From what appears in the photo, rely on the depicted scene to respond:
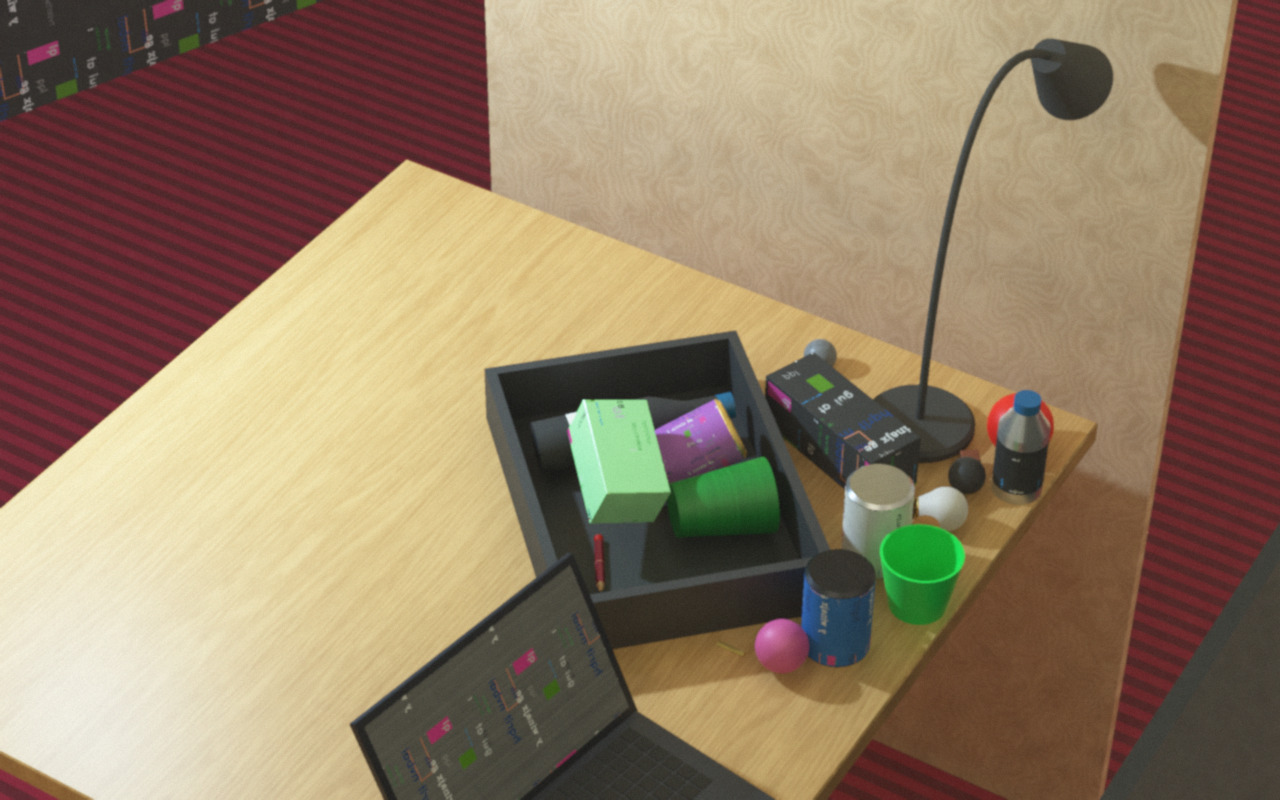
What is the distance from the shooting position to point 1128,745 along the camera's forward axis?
13.624ft

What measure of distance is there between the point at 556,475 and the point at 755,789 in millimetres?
523

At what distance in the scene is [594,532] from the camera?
10.282ft

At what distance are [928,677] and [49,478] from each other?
1.39 m

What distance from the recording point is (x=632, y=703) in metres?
2.91

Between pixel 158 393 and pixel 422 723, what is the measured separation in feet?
2.49

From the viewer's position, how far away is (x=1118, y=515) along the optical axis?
3.64 m

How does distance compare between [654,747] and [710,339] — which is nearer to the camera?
[654,747]

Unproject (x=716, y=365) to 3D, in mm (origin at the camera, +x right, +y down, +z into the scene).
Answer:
(90, -40, 3302)

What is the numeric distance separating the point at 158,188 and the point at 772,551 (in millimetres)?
2380

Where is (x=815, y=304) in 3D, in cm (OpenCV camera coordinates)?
(23.1, -12.6, 371.6)

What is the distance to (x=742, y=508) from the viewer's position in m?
3.08

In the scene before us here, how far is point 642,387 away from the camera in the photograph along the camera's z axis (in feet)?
10.81

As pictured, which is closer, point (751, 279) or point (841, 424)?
point (841, 424)

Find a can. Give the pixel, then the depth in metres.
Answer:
(838, 607), 2.919 metres

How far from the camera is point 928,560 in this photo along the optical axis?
3.06 metres

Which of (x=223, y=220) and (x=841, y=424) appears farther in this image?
(x=223, y=220)

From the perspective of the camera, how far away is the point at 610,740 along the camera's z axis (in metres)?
2.89
